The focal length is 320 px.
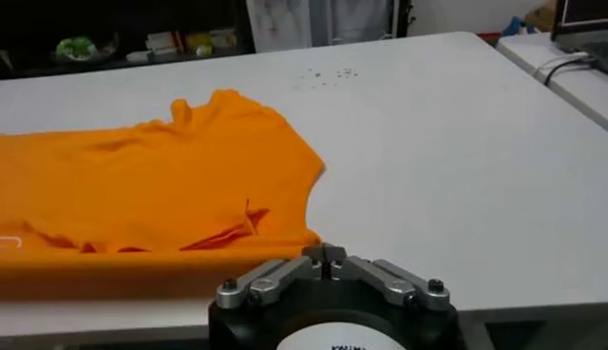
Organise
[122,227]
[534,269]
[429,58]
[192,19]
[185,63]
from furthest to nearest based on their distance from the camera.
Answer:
[192,19] > [185,63] > [429,58] > [122,227] > [534,269]

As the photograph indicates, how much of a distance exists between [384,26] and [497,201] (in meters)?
1.810

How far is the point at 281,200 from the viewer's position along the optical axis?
0.338 m

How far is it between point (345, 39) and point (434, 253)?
6.057 ft

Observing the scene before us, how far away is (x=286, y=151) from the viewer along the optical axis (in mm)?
402

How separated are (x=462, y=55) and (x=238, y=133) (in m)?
0.437

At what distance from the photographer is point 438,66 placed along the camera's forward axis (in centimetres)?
55.7

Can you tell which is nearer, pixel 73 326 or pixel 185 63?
pixel 73 326

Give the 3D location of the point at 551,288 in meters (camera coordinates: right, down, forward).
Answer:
(0.186, 0.084, 0.237)

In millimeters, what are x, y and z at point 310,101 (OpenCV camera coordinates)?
(4, -123, 504)

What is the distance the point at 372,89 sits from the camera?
513 mm

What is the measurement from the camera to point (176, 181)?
38.0 cm

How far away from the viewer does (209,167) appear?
0.392 m

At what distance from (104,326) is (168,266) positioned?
0.213 ft

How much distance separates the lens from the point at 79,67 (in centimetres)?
177.7

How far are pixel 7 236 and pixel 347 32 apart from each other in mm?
1884

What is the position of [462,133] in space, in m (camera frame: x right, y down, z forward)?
(0.196, -0.057, 0.397)

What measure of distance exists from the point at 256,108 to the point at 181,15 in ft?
5.620

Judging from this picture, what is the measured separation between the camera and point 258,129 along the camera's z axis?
448mm

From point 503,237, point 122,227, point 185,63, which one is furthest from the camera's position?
point 185,63

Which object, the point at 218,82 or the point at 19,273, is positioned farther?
the point at 218,82

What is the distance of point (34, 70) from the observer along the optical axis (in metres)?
1.822

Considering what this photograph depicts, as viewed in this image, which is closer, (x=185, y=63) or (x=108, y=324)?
(x=108, y=324)
